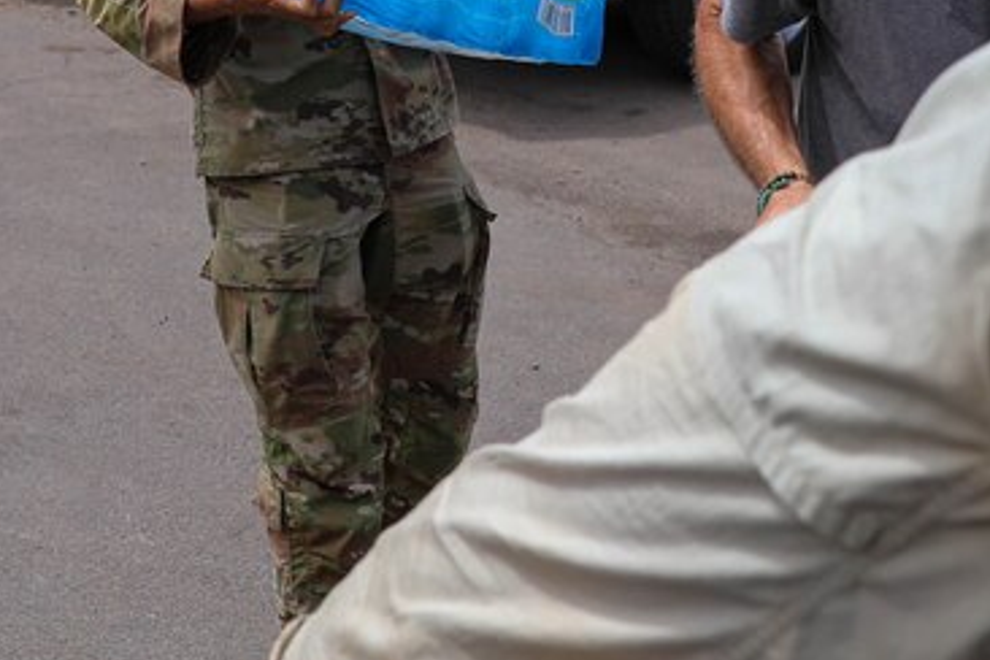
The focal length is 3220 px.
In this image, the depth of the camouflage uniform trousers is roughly 3.28 m.
